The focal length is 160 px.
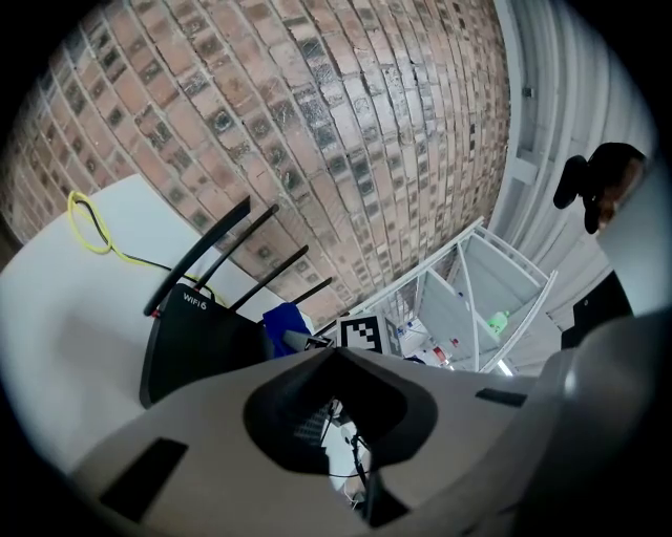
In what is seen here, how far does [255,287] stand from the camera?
0.915 feet

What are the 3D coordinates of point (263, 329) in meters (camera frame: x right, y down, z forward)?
(-0.161, 0.142, 0.322)

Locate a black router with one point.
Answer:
(193, 341)

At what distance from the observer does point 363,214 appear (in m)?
0.526

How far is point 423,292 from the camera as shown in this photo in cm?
109.8

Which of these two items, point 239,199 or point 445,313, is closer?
point 239,199

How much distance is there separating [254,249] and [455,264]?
1.508m

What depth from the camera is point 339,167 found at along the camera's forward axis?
1.291 feet

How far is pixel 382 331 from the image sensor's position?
191 millimetres

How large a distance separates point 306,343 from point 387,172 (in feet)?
1.736

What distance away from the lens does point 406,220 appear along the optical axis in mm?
637

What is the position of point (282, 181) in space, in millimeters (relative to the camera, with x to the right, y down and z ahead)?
(-132, -214, 362)

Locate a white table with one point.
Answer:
(63, 314)

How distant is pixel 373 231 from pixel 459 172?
54.3 centimetres

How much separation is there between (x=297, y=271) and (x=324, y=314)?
1.223 feet

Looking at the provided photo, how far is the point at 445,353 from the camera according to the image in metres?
0.744

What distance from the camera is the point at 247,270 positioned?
47.5cm

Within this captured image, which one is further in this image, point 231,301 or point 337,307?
point 337,307

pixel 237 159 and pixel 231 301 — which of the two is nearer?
pixel 237 159
